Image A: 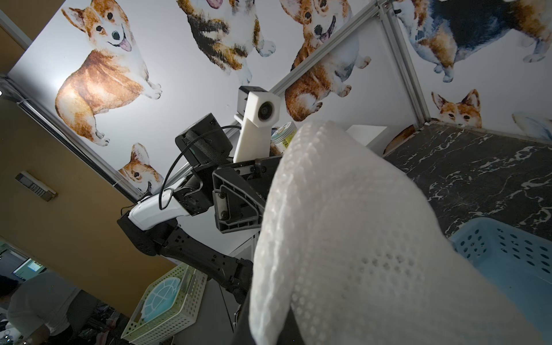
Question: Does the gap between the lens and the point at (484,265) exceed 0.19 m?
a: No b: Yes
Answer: b

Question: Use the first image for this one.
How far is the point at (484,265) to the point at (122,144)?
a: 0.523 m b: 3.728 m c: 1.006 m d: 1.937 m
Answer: c

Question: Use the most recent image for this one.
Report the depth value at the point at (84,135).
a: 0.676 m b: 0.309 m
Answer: a

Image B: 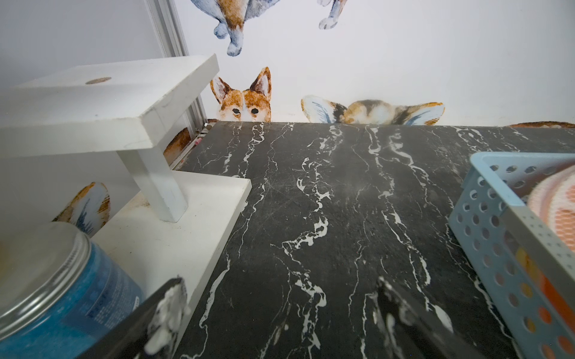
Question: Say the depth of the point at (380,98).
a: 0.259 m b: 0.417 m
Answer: b

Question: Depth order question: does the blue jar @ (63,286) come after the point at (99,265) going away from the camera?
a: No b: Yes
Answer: a

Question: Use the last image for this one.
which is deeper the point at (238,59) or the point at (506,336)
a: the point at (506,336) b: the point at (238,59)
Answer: b

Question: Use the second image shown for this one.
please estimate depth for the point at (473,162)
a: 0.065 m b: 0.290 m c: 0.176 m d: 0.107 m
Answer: c

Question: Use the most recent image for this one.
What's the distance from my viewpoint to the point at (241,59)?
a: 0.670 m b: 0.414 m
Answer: b

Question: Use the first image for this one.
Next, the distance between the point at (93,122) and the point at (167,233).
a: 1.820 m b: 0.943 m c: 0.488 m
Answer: c

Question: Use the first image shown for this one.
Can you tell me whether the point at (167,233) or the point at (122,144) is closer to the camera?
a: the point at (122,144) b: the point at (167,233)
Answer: b

